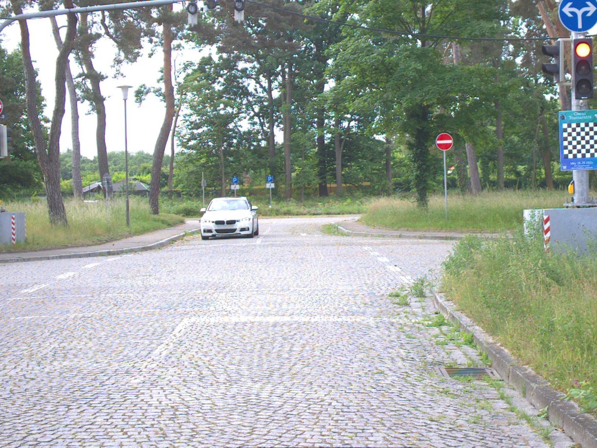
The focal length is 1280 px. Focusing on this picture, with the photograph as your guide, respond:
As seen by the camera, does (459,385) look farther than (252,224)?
No

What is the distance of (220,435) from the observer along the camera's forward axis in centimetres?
797

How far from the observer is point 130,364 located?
11220 millimetres

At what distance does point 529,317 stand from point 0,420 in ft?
19.5

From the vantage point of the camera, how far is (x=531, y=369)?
34.6 ft

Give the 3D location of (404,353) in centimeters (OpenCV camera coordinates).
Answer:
(100, 121, 1201)

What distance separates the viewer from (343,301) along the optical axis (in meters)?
17.4

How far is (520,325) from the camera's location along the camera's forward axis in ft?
39.7

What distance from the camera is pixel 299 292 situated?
18.7 metres

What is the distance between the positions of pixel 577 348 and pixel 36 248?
26542mm

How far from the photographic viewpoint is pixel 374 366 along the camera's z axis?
11229 millimetres

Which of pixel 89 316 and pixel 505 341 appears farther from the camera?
pixel 89 316

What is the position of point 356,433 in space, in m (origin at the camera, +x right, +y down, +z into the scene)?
(0.37, 1.31, 8.07)

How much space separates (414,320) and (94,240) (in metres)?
24.2

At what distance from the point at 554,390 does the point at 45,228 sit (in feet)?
108

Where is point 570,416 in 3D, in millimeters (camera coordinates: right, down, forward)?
(1832, 1286, 8589)

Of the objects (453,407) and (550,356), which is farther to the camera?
(550,356)

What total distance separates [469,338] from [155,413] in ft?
17.8

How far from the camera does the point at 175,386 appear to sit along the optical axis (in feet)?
33.0

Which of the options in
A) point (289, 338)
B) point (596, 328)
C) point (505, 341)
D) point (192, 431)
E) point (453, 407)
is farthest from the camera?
point (289, 338)

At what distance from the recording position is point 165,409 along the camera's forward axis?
8824 millimetres

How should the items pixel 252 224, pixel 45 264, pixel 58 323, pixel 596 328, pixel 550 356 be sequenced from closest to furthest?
1. pixel 596 328
2. pixel 550 356
3. pixel 58 323
4. pixel 45 264
5. pixel 252 224

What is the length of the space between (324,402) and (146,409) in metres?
1.30
